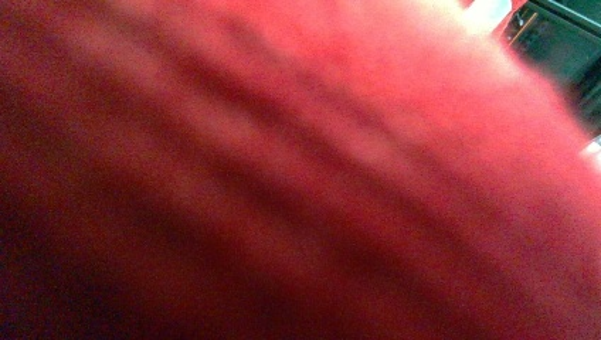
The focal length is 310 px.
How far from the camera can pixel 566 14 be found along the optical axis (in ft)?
2.88
